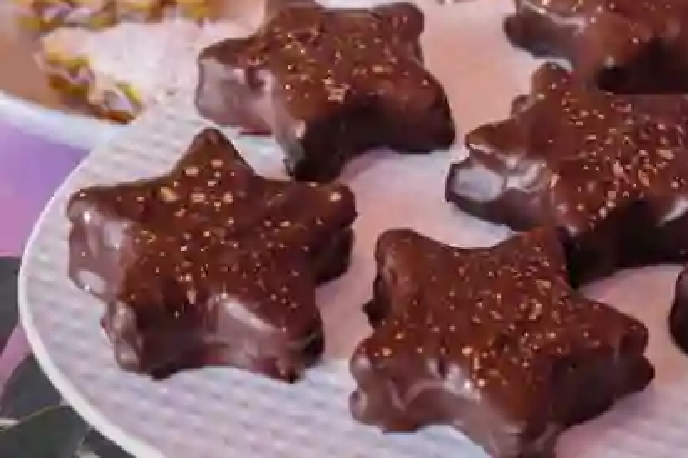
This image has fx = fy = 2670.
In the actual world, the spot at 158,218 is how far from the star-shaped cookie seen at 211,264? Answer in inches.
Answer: It's about 0.6 in.
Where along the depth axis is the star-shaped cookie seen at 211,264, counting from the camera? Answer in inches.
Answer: 19.9 in from the camera.
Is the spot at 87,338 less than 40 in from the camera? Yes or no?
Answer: yes
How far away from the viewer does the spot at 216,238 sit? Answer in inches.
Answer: The camera is 20.1 in from the spot at 216,238.
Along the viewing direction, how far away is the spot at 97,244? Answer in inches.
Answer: Its depth is about 19.9 in.
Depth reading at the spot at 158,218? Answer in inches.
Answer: I'd say 20.2 in.
